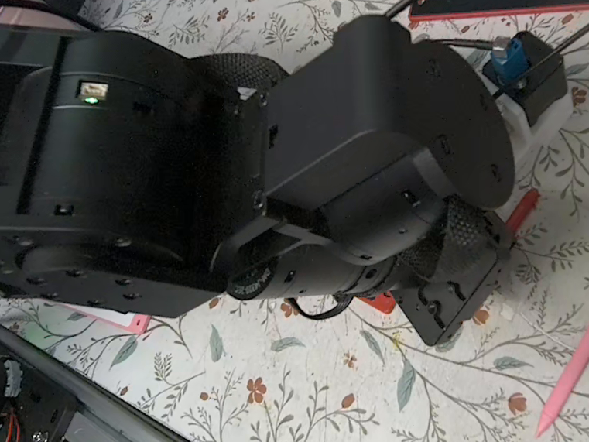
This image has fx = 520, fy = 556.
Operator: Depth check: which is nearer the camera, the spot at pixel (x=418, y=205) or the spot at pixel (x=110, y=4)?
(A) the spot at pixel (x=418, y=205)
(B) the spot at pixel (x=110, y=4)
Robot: A
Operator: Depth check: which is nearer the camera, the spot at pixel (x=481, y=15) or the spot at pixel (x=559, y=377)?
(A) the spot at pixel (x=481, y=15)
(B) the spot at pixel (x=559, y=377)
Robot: B
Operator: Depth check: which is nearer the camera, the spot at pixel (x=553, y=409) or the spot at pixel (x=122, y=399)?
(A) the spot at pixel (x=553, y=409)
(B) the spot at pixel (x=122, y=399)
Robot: A
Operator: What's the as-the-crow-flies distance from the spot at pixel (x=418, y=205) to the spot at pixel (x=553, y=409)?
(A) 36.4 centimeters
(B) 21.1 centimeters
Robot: B
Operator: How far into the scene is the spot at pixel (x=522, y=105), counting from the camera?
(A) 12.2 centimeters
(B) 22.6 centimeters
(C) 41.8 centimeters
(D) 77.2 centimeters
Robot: B
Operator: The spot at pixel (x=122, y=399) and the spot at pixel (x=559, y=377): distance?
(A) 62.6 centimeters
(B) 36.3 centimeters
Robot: B
